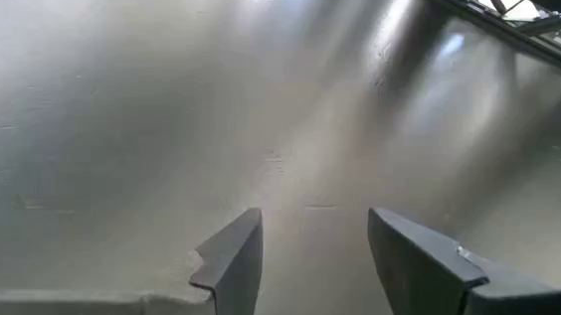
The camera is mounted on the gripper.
Input: From the camera's point of view, is the surface at <224, 293> more than 3.1 centimetres away? (Y/N)
Output: Y
Input: Please report the distance between the lens and the surface at <419, 277>. Report lengths in centimeters.
Output: Roughly 7.2 centimetres
Input: I'm trying to figure out if the surface at <519, 286> or the surface at <249, 250> is closer to the camera. Which?
Output: The surface at <519, 286>
Input: How much distance separates the camera from the surface at <417, 250> in centimeters?
Output: Roughly 7.3 centimetres
Input: Camera-to-surface at <243, 255> range in centimeters?
Output: Roughly 7.6 centimetres
Input: What's the z-distance of the surface at <440, 297> from the camera in centimeters?
Output: Roughly 6.4 centimetres
